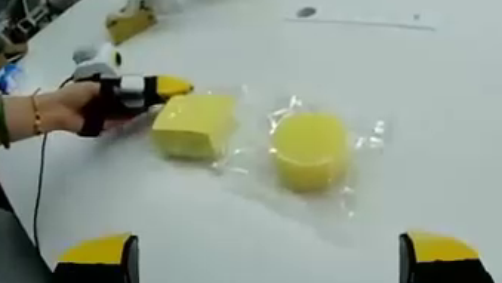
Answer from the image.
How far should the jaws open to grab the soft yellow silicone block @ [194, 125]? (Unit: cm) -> approx. 10.1 centimeters
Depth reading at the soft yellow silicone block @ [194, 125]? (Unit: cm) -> approx. 36.0 centimeters
